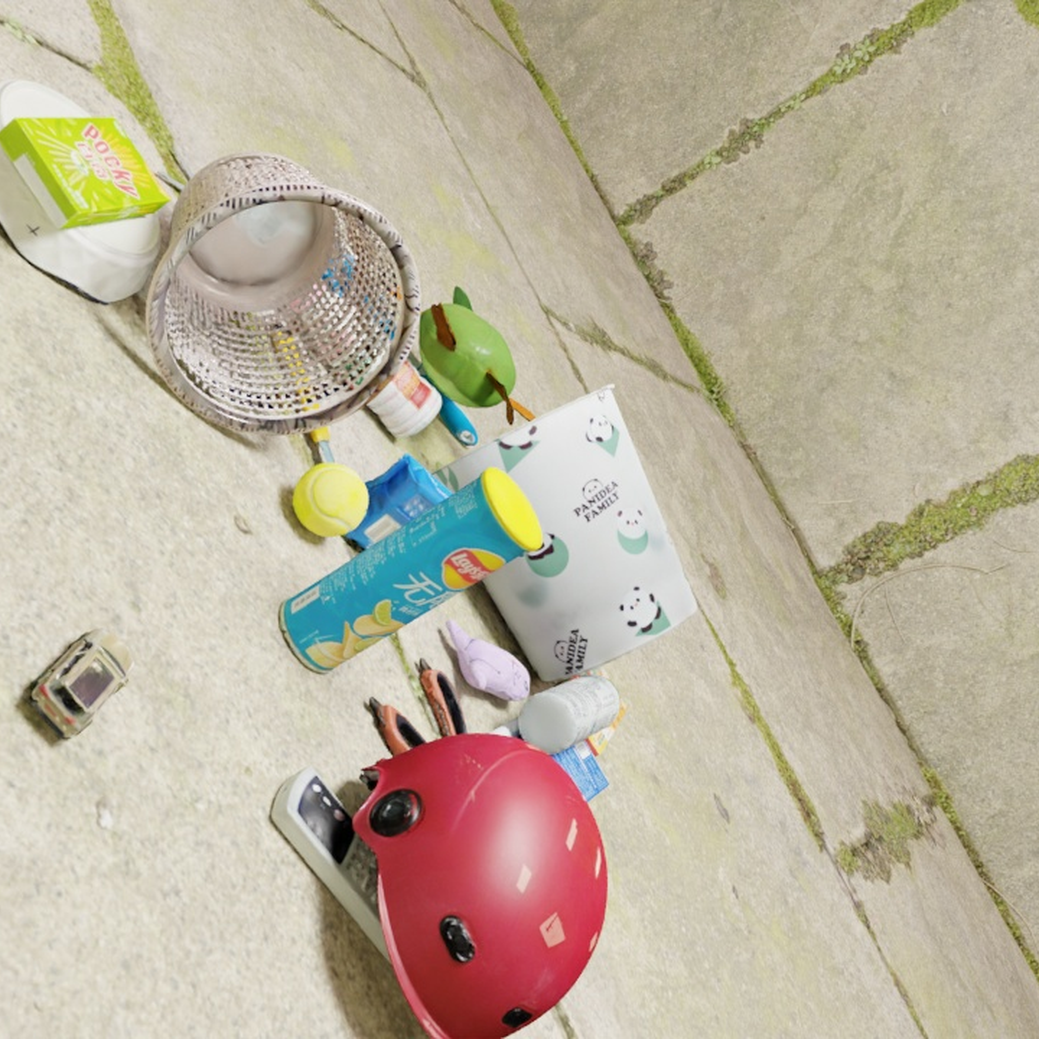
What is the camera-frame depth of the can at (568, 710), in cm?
128.9
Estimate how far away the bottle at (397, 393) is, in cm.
138.7
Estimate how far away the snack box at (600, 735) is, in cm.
144.3
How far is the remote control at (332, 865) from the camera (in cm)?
94.1
